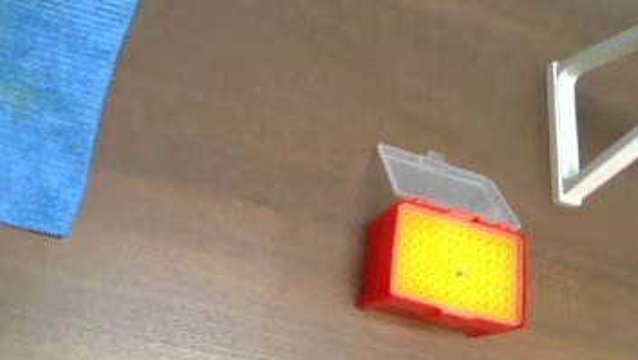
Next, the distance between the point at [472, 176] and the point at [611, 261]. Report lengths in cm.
17.2 cm
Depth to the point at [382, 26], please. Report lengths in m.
0.645 m
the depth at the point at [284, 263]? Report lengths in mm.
499 mm
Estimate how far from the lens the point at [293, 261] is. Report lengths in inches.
19.8 in
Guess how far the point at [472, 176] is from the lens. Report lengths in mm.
606 mm
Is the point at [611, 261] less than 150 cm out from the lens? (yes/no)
yes
